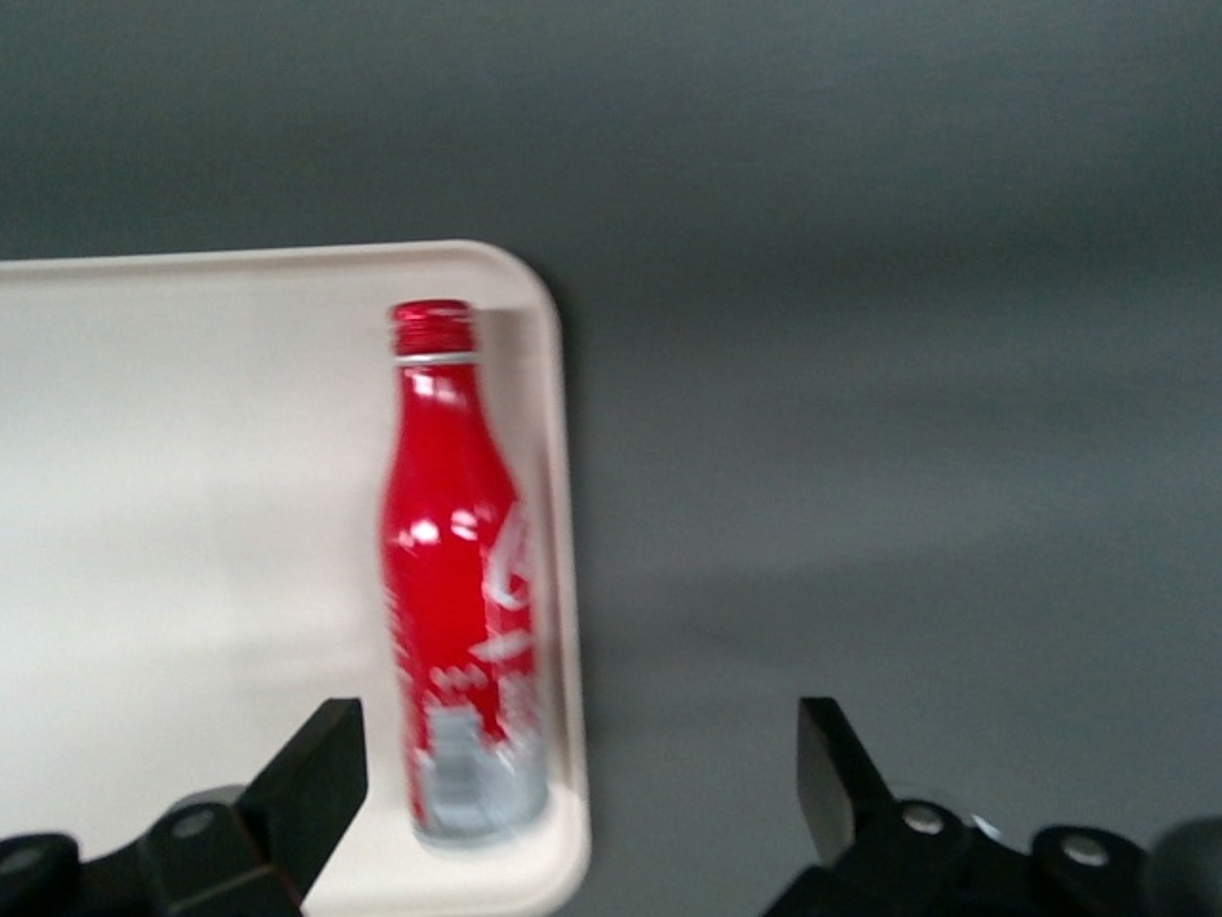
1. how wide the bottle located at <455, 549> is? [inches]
1.9 inches, roughly.
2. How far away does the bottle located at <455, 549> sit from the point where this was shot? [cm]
I'd estimate 24.2 centimeters.
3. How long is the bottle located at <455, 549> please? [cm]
Around 18.6 centimeters long.
